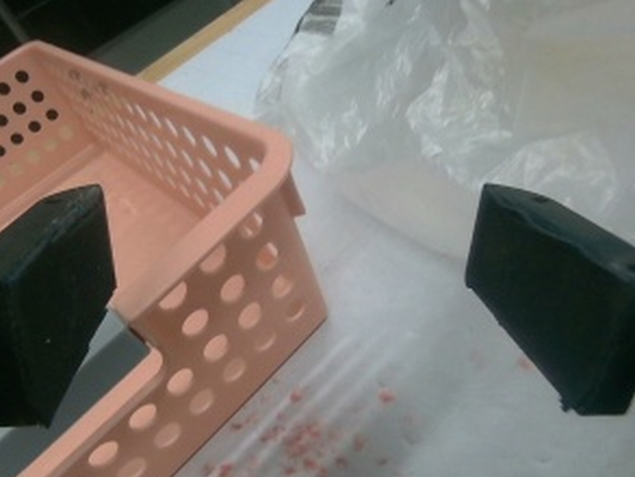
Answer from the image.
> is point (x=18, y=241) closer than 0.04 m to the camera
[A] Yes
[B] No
B
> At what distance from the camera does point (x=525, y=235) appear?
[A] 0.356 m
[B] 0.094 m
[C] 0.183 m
B
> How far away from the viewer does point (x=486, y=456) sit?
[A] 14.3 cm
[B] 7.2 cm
A
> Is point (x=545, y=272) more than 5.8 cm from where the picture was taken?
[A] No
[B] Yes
B
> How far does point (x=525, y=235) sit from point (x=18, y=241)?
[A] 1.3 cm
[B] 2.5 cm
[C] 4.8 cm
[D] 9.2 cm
D
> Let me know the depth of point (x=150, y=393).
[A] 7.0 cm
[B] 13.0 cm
B
